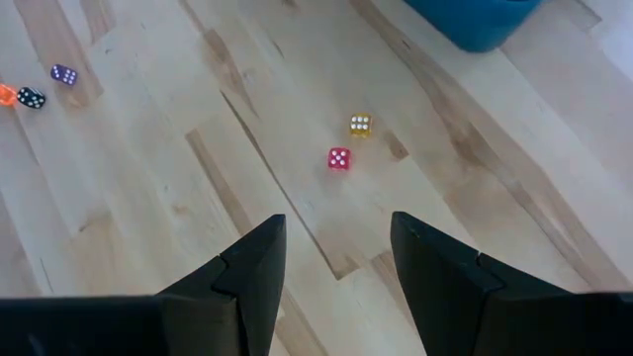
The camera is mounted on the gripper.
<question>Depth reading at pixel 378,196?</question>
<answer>Pixel 378,196 sits 217 millimetres from the camera.</answer>
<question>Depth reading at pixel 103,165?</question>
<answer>Pixel 103,165 sits 268 millimetres from the camera.</answer>
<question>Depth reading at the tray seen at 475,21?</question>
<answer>The tray seen at 475,21 sits 179 millimetres from the camera.</answer>
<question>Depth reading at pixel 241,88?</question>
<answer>Pixel 241,88 sits 249 millimetres from the camera.</answer>
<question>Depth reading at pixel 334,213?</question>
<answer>Pixel 334,213 sits 222 millimetres from the camera.</answer>
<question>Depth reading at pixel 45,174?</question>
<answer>Pixel 45,174 sits 280 millimetres from the camera.</answer>
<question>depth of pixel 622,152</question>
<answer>By my estimate, pixel 622,152 is 189 millimetres from the camera.</answer>
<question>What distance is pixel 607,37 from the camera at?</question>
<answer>Pixel 607,37 sits 199 millimetres from the camera.</answer>
